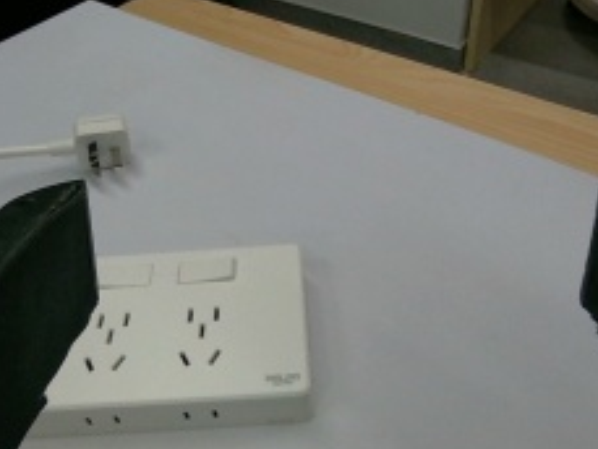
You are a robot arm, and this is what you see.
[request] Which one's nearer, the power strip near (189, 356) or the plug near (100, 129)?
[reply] The power strip
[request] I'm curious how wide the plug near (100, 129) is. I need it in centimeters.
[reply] 3.4 centimeters
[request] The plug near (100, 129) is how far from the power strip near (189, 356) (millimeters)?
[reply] 183 millimeters
